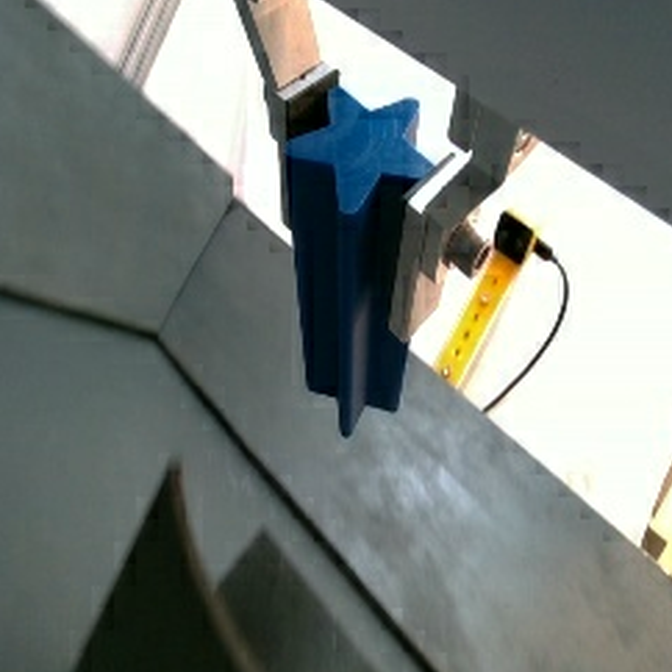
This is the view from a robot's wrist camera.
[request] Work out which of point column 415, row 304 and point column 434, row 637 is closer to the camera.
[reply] point column 415, row 304
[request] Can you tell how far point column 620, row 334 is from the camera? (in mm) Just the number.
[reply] 462
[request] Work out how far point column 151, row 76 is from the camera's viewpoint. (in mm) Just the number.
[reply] 871
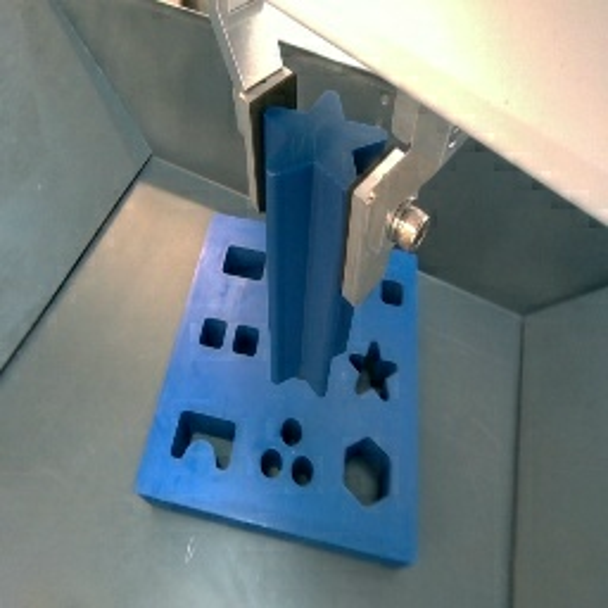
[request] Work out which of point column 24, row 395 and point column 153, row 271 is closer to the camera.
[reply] point column 24, row 395
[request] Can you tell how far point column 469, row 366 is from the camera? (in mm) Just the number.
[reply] 408
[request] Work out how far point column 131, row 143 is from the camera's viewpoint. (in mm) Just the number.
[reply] 502
